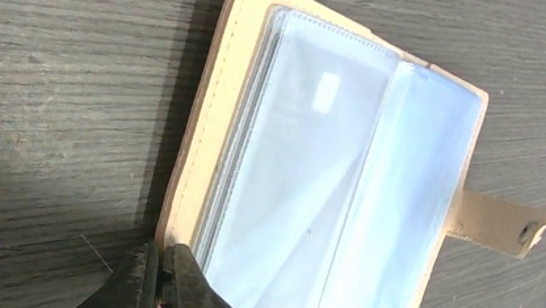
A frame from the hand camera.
[request] I'd like to know which is nearer the camera: pixel column 167, row 16 or the pale card at pixel column 298, row 165. Use a full sentence.
[reply] Pixel column 167, row 16 and the pale card at pixel column 298, row 165 differ in depth, and the closer of them is pixel column 167, row 16.
[request] Depth to pixel column 155, row 210, please. Give it in millimeters. Use a full sentence.
[reply] Looking through the camera, pixel column 155, row 210 is about 146 millimeters away.
[request] What's the z-distance of pixel column 293, row 223 from the camera? Give it in millimeters. Tell me briefly.
[reply] The depth of pixel column 293, row 223 is 174 millimeters.
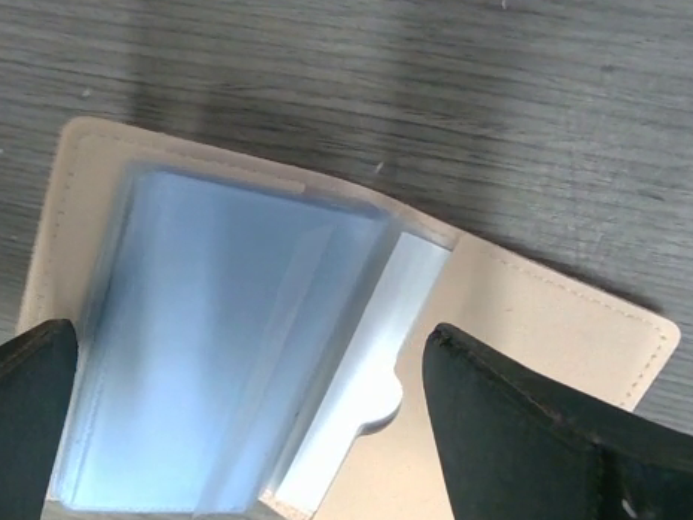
[request] I'd like to know which is nearer the camera: the beige cover at pixel column 558, row 358 or pixel column 242, row 210. Use a full sentence.
[reply] The beige cover at pixel column 558, row 358 and pixel column 242, row 210 differ in depth, and the closer of them is pixel column 242, row 210.
[request] Depth to pixel column 327, row 297, please. Give it in millimeters. Use a full sentence.
[reply] Looking through the camera, pixel column 327, row 297 is about 157 millimeters away.
[request] What's the z-distance of pixel column 637, row 264 from the camera? Give it in millimeters. Tell me briefly.
[reply] The depth of pixel column 637, row 264 is 168 millimeters.
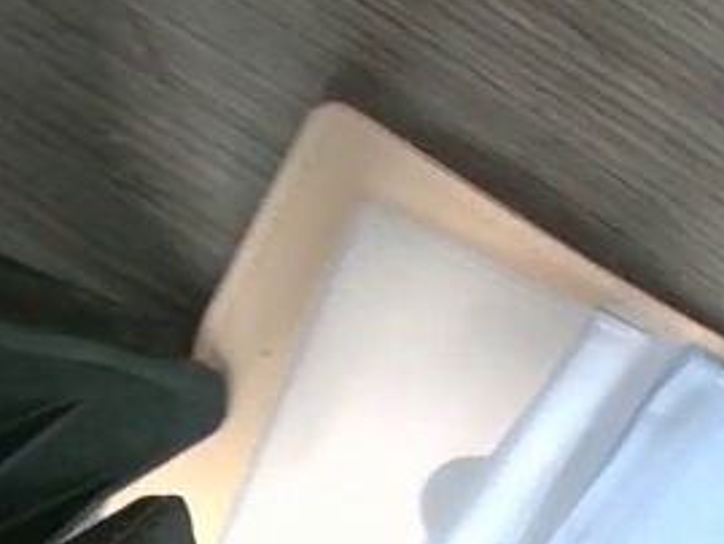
[request] Depth to pixel column 337, row 211, please. Give it in millimeters. Use a full sentence.
[reply] Looking through the camera, pixel column 337, row 211 is about 215 millimeters away.
[request] What's the z-distance of the holder at pixel column 561, row 507 from the camera? Give it in millimeters. Use a full sentence.
[reply] The depth of the holder at pixel column 561, row 507 is 225 millimeters.
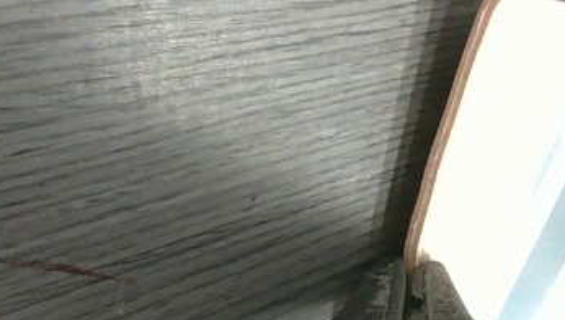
[request] Depth to pixel column 400, row 240, please. Give it in millimeters. Use a full sentence.
[reply] Looking through the camera, pixel column 400, row 240 is about 148 millimeters away.
[request] What's the z-distance of pixel column 108, row 278 from the camera? Give it in millimeters. Tell me briefly.
[reply] The depth of pixel column 108, row 278 is 110 millimeters.
